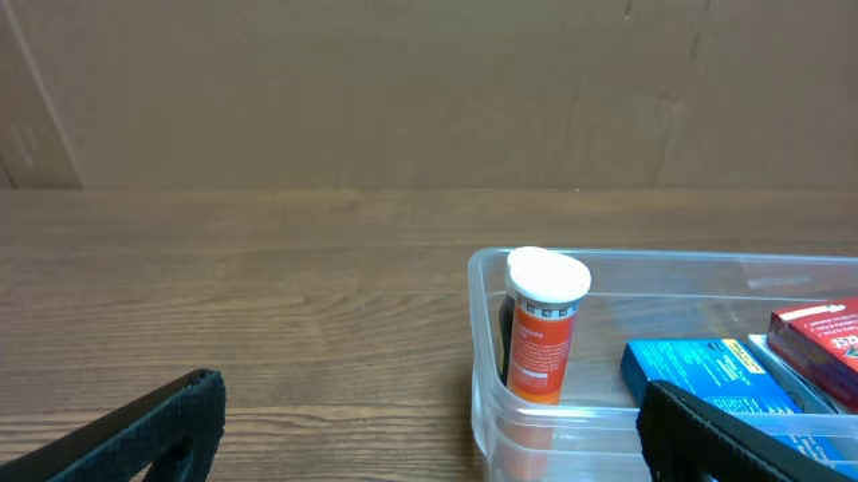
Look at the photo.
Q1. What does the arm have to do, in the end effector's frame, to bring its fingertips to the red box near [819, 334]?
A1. 9.4 in right, then 3.8 in down, then 5.6 in forward

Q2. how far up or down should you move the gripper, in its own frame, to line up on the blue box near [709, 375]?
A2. 5.1 in down

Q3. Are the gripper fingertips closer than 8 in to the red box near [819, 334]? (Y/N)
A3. N

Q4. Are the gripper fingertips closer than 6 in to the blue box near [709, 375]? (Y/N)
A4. N

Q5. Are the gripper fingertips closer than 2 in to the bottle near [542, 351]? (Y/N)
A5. N

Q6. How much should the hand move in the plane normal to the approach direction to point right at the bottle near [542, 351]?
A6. 1.9 in right, then 2.1 in down

